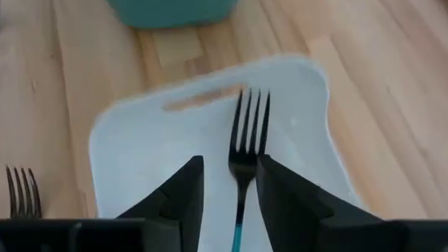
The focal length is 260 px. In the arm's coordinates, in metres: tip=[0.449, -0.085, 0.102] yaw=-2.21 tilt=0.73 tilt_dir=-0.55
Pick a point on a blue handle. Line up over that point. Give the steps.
Blue handle: pixel (237, 237)
Going straight down, the gripper lands at: (230, 189)
Offset right in the picture ≈ 0.004 m
Offset up in the picture ≈ -0.034 m
Picture right, in the arm's axes = (cos(yaw), sin(yaw)) = (cos(-2.21), sin(-2.21)) = (-0.597, -0.803)
Picture up, in the arm's axes = (-sin(yaw), cos(yaw)) = (0.803, -0.597)
Move = offset right · picture right + offset up · picture up = 0.004 · (-0.597, -0.803) + (-0.034) · (0.803, -0.597) = (-0.030, 0.017) m
Target = tip + move = (0.449, -0.085) + (-0.030, 0.017) = (0.419, -0.068) m
Distance to move = √((-0.030)² + 0.017²) = 0.034 m
Lined up before the move (within 0.02 m)? 0.034 ≥ 0.02, so no
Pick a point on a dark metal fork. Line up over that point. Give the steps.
Dark metal fork: pixel (26, 208)
Going straight down, the gripper lands at: (230, 189)
Offset right in the picture ≈ -0.167 m
Offset up in the picture ≈ -0.015 m
Picture right, in the arm's axes = (cos(yaw), sin(yaw)) = (cos(-2.21), sin(-2.21)) = (-0.597, -0.803)
Picture up, in the arm's axes = (-sin(yaw), cos(yaw)) = (0.803, -0.597)
Move = offset right · picture right + offset up · picture up = -0.167 · (-0.597, -0.803) + (-0.015) · (0.803, -0.597) = (0.088, 0.143) m
Target = tip + move = (0.449, -0.085) + (0.088, 0.143) = (0.537, 0.058) m
Distance to move = √(0.088² + 0.143²) = 0.168 m
Lined up before the move (within 0.02 m)? 0.168 ≥ 0.02, so no
